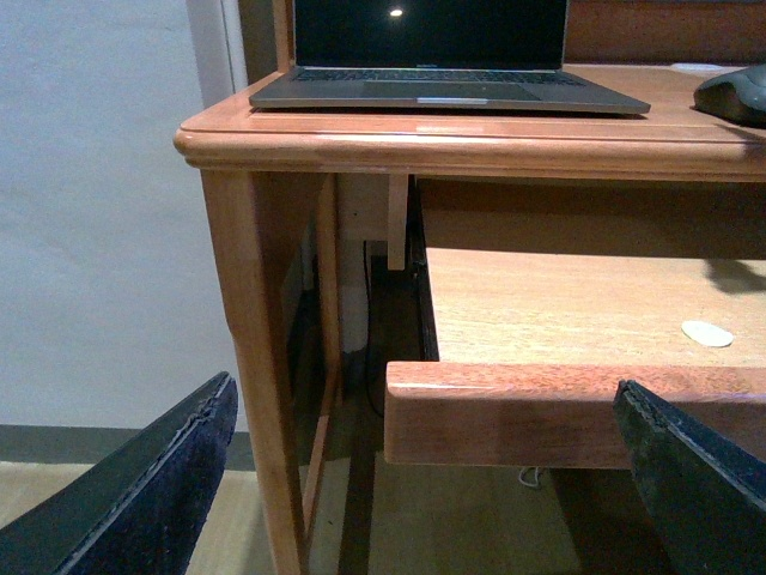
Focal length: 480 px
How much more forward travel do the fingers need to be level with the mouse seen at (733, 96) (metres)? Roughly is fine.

Close to 0.29 metres.

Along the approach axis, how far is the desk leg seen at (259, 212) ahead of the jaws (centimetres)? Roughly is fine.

It's 25 centimetres.

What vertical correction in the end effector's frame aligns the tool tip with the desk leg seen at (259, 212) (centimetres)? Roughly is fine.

The gripper should go 5 centimetres down.

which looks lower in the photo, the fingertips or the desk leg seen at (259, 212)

In the photo, the fingertips appear lower than the desk leg seen at (259, 212).

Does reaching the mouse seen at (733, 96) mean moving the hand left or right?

Looks like right.

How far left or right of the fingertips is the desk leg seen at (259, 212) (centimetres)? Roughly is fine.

Just about 10 centimetres left.

